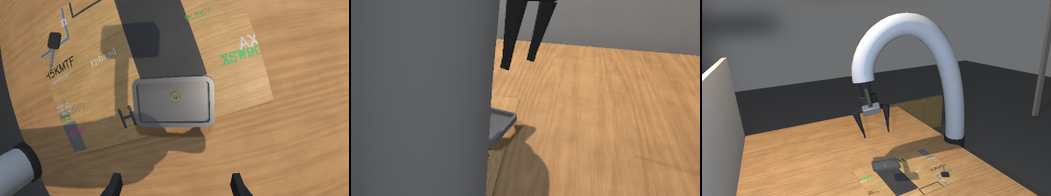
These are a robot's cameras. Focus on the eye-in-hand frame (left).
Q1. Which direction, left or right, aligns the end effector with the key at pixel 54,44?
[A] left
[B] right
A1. A

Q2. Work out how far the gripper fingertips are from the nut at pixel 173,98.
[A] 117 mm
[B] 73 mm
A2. A

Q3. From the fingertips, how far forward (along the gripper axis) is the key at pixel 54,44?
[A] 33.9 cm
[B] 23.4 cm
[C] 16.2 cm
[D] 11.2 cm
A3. C

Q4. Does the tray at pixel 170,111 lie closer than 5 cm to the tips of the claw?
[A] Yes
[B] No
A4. B

